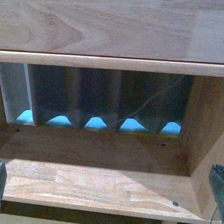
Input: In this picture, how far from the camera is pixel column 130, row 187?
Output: 0.61 m
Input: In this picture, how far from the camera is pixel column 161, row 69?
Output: 0.37 m
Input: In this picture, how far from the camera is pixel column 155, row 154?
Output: 0.74 m
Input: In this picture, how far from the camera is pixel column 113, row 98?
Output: 0.82 m
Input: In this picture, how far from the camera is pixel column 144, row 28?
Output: 0.37 m
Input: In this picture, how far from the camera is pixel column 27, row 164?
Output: 0.65 m
